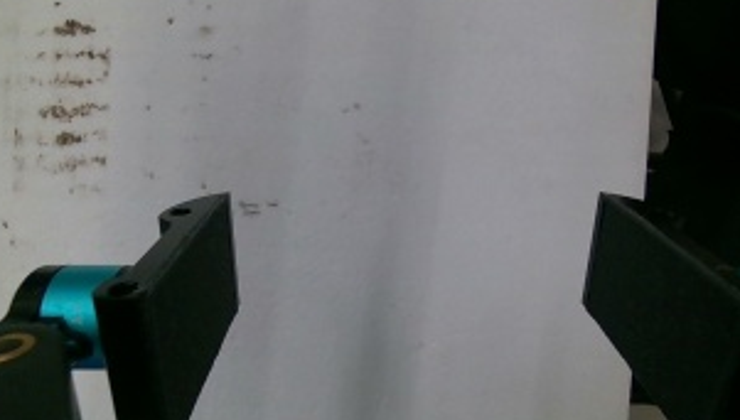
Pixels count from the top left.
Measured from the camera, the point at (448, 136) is 22 centimetres away.
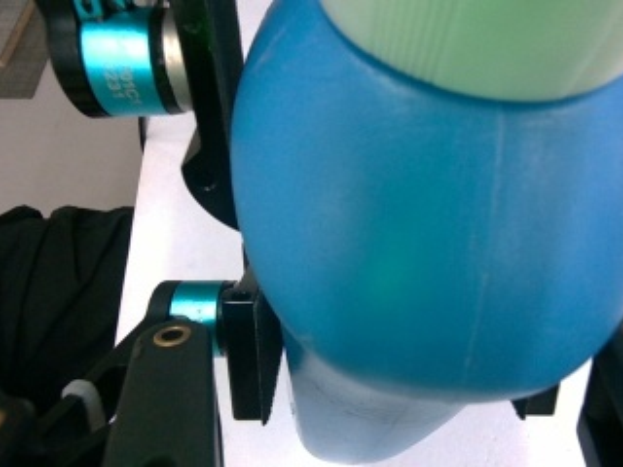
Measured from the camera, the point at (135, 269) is 26 centimetres away.
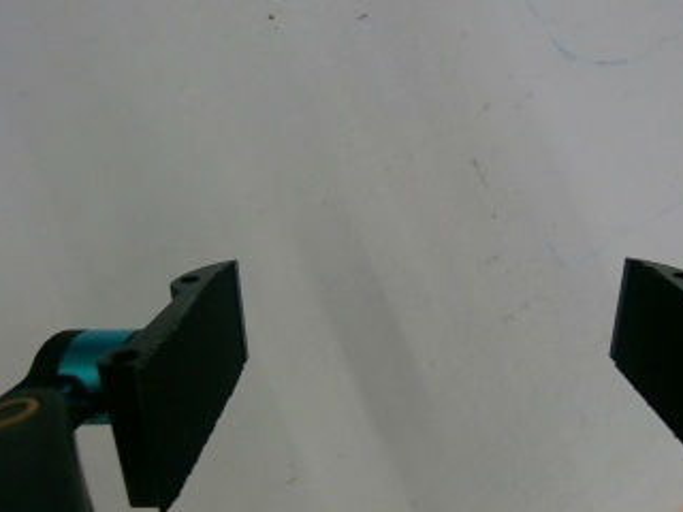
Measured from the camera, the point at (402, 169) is 21 centimetres away.
